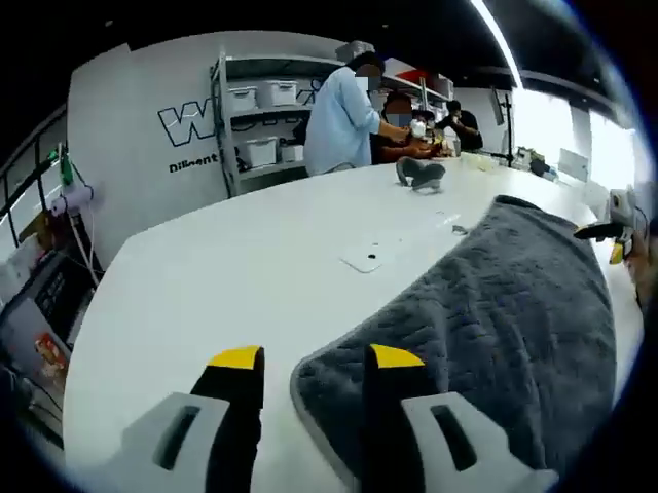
1. I'm wondering how far the white tabletop at (227,267) is from the surface at (324,434). Answer in a sentence.
My estimate is 26.6 centimeters.
2. Depth to the white tabletop at (227,267), please. Answer in a sentence.
The white tabletop at (227,267) sits about 30.2 centimeters away.
3. Check which of the surface at (203,200) and the surface at (445,214) is farther from the camera. Answer in a sentence.
That would be the surface at (203,200).
4. The surface at (452,273) from the surface at (247,175), distance? Tell me briefly.
Estimated: 181.8 centimeters.
5. In this image, which is closer: the surface at (344,172) or the surface at (452,273)? Answer in a sentence.
The surface at (452,273) is nearer the lens.
6. which of the surface at (324,434) and the surface at (247,175) does the camera see from farther away
Answer in a sentence.
It would be the surface at (247,175).
7. From where this photo was taken, how far away is the surface at (466,255)? Tell me briefly.
24.0 centimeters or so.
